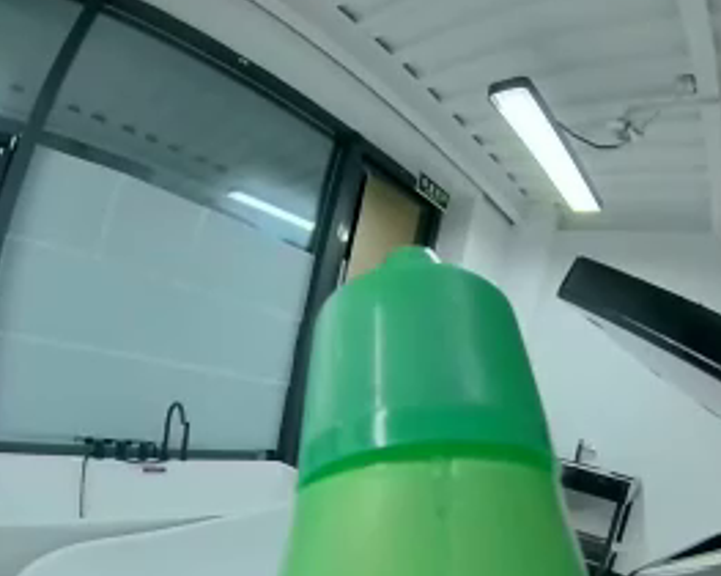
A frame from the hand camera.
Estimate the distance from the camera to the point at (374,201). 9.2 feet
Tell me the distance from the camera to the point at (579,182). 7.1 feet
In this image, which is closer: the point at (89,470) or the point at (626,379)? the point at (89,470)
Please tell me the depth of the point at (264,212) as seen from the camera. 7.6 feet
